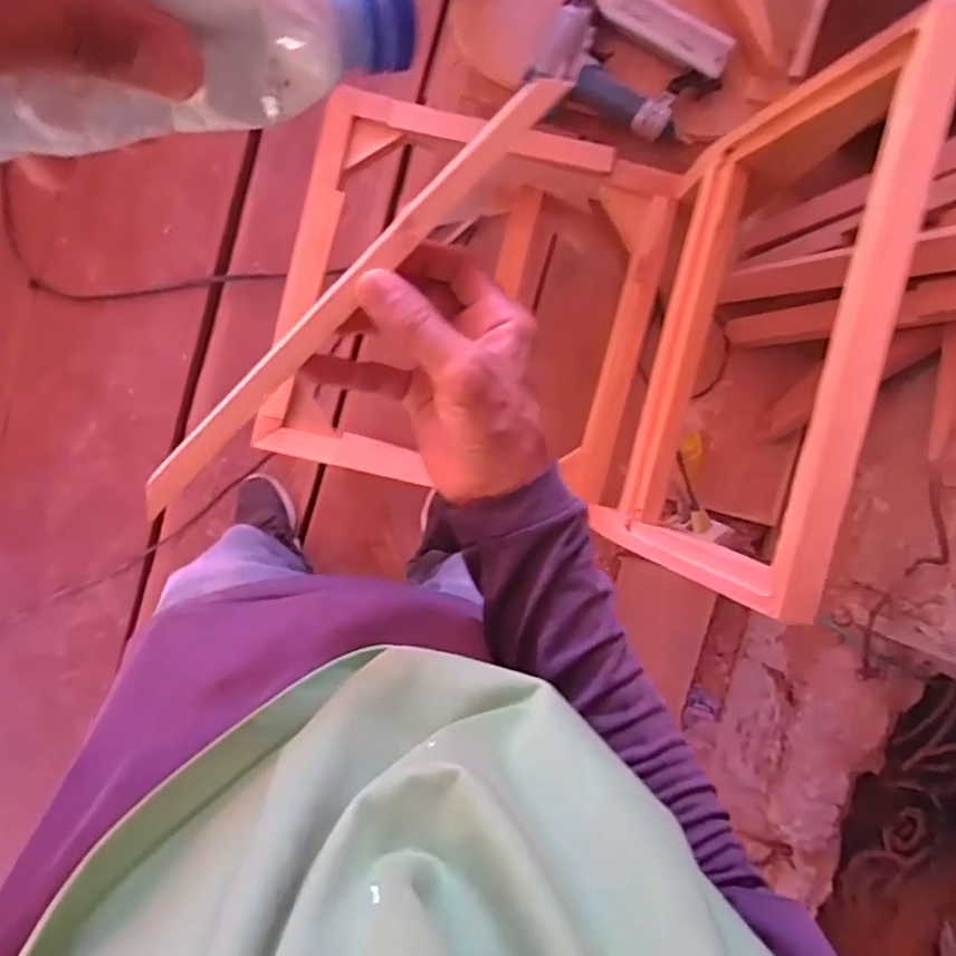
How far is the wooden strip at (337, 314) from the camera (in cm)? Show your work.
Edges: (555, 79), (146, 501)
Actual size ≈ 28.2 cm
Size in pixels = √((555 - 146)² + (501 - 79)²) = 588 px
Focal length ≈ 680 px
Distance = focal length · actual size / size in pixels = 680 · 28.2 / 588 = 32.6 cm
